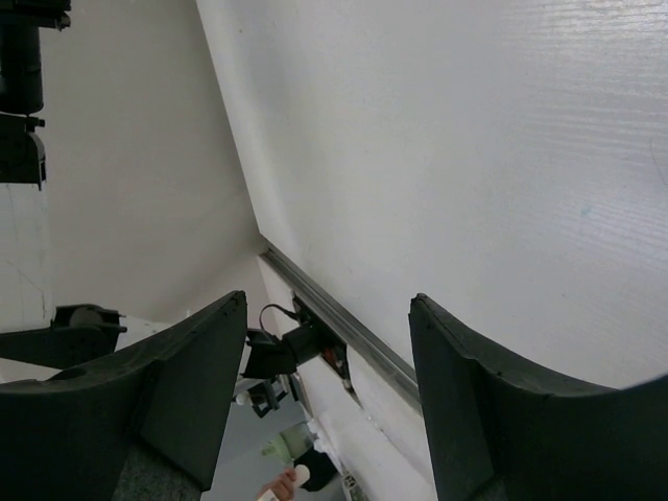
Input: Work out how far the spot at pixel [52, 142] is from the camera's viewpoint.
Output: Around 68.9 centimetres
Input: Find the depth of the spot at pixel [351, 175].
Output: Around 43.7 centimetres
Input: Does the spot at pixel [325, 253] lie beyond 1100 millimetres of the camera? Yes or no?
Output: No
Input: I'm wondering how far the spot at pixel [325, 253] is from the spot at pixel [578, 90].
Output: Around 42.2 centimetres
